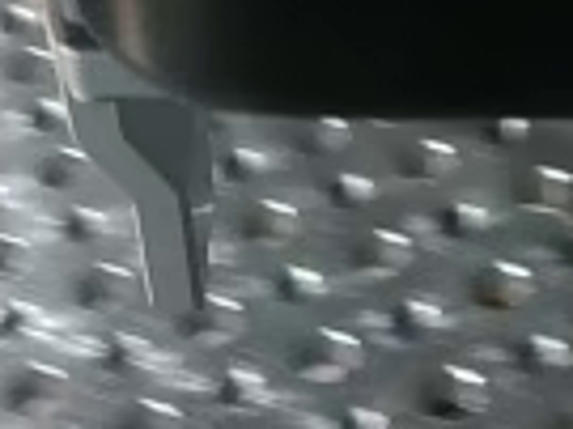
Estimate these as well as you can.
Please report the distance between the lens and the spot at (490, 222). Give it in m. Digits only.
0.204
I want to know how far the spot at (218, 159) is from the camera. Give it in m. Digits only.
0.222
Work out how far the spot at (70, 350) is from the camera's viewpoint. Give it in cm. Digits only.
20.3
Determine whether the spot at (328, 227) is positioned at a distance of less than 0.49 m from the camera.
yes
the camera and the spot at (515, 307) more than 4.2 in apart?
yes
